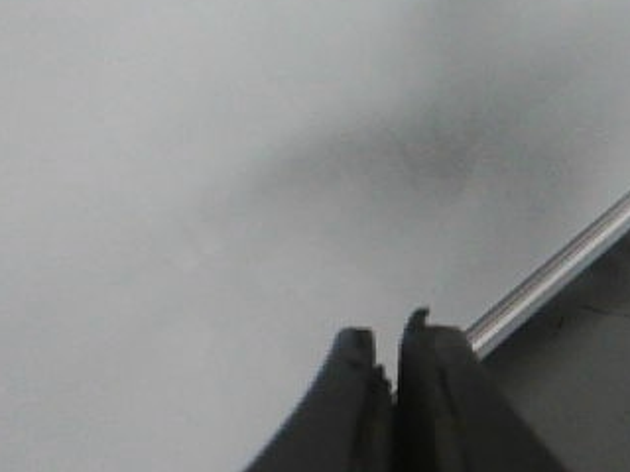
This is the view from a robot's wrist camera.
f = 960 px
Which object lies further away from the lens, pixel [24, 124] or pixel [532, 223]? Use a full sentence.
Of pixel [24, 124] and pixel [532, 223], the one farther from the camera is pixel [532, 223].
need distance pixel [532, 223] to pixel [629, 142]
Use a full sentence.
The distance from pixel [532, 223] to pixel [629, 142] is 72 mm.
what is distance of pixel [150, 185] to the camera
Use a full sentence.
From where the picture was taken, pixel [150, 185] is about 351 mm away.
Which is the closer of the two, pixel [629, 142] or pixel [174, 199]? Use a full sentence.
In this photo, of pixel [629, 142] and pixel [174, 199], the one closer to the camera is pixel [174, 199].
